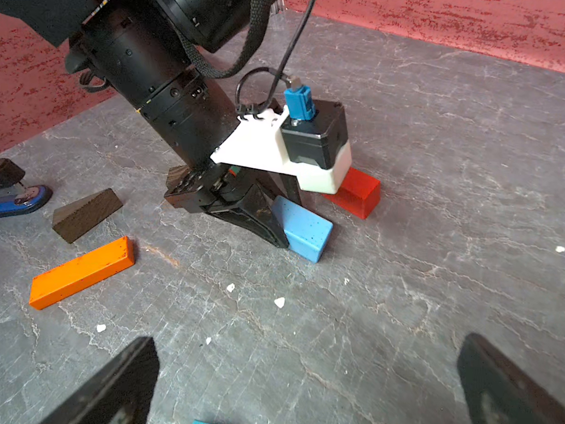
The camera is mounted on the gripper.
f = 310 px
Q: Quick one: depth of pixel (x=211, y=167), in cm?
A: 23.1
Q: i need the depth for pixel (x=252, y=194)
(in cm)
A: 23.7
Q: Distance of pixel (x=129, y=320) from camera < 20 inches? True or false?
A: True.
